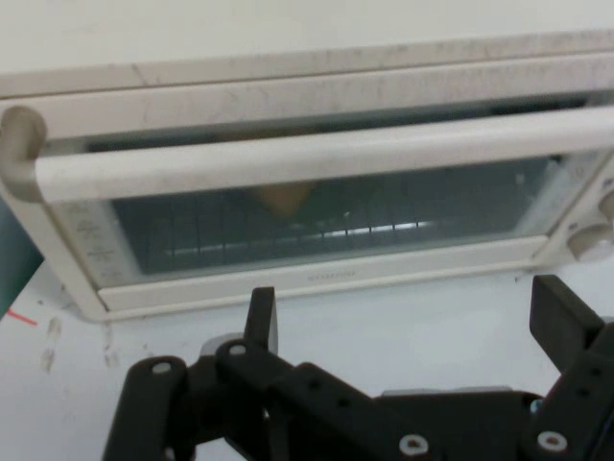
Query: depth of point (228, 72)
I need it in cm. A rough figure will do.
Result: The depth is 30 cm.
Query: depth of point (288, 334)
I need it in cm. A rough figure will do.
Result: The depth is 55 cm.
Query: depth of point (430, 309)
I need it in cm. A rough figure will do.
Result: The depth is 57 cm.
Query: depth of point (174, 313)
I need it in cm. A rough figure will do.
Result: The depth is 55 cm.
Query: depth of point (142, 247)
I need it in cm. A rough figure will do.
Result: The depth is 44 cm.
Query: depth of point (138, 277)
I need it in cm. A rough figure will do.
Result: The depth is 47 cm.
